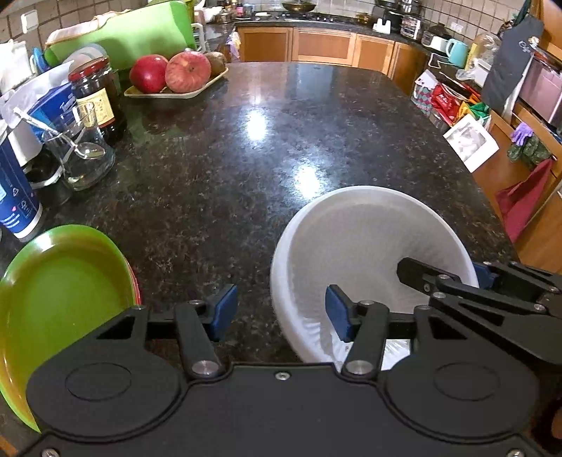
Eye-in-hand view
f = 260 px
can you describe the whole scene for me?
a black gripper is holding a white bowl over a dark, shiny speckled countertop in a kitchen. a green bowl sits on the left, with a jar, some glassware and a plate of fruit further back. behind that there are wooden cabinets, a tiled wall and various kitchen items.
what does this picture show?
it shows a black gripper with a white bowl at a dark kitchen counter, with a green bowl off to the left.
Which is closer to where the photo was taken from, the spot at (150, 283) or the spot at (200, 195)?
The spot at (150, 283)
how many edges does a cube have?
twelve edges
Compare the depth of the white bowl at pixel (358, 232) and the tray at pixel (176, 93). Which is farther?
The tray
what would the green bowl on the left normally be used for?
it's normally used for holding, mixing or serving food.
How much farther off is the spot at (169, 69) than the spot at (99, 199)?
0.092 m
